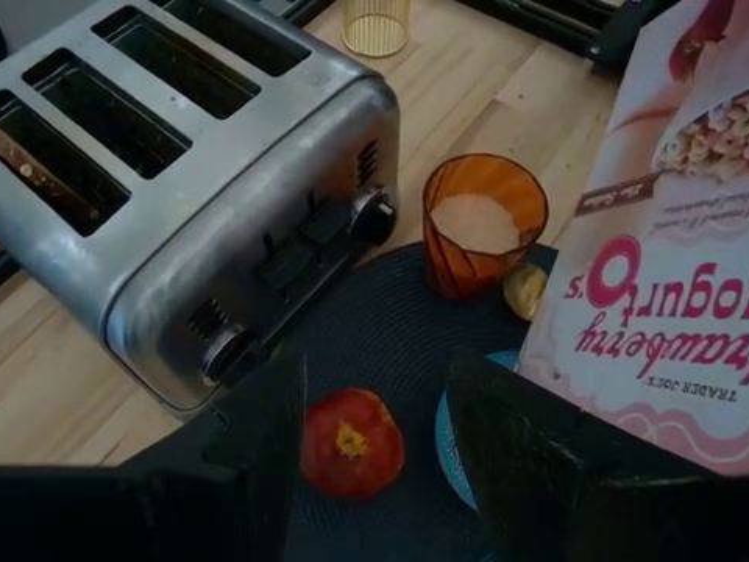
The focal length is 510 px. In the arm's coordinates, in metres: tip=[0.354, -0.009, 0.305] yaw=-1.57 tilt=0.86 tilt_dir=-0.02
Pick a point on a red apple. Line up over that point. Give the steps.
Red apple: pixel (351, 442)
Spot straight below the gripper: (344, 513)
Gap right in the picture ≈ 0.003 m
Gap up in the picture ≈ 0.036 m
Picture right, in the arm's axes = (cos(yaw), sin(yaw)) = (cos(-1.57), sin(-1.57)) = (0.001, -1.000)
Picture up, in the arm's axes = (-sin(yaw), cos(yaw)) = (1.000, 0.001)
Move = gap right × picture right + gap up × picture up = 0.003 × (0.001, -1.000) + 0.036 × (1.000, 0.001) = (0.036, -0.003) m
Target = tip + move = (0.354, -0.009) + (0.036, -0.003) = (0.390, -0.012) m
Length of the move = √(0.036² + (-0.003)²) = 0.036 m
Lined up already (within 0.02 m)? 0.036 ≥ 0.02, so no
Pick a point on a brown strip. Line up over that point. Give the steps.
Brown strip: pixel (27, 156)
Spot straight below the gripper: (344, 513)
Gap right in the picture ≈ -0.194 m
Gap up in the picture ≈ 0.179 m
Picture right, in the arm's axes = (cos(yaw), sin(yaw)) = (cos(-1.57), sin(-1.57)) = (0.001, -1.000)
Picture up, in the arm's axes = (-sin(yaw), cos(yaw)) = (1.000, 0.001)
Move = gap right × picture right + gap up × picture up = -0.194 × (0.001, -1.000) + 0.179 × (1.000, 0.001) = (0.179, 0.194) m
Target = tip + move = (0.354, -0.009) + (0.179, 0.194) = (0.533, 0.185) m
Length of the move = √(0.179² + 0.194²) = 0.264 m
Lined up already (within 0.02 m)? 0.264 ≥ 0.02, so no
